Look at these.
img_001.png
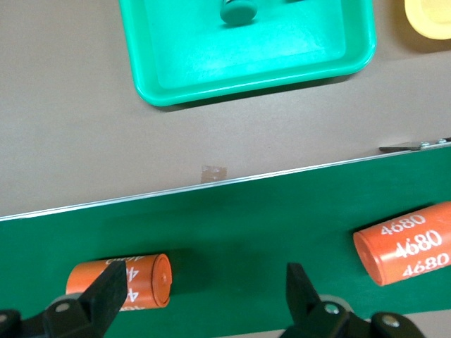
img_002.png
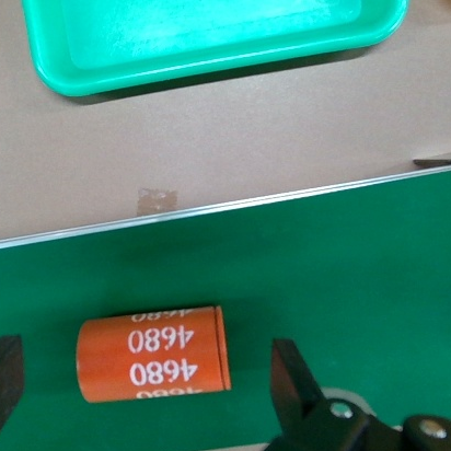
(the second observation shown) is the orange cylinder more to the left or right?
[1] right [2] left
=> 2
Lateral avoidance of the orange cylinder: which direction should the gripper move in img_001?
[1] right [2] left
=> 2
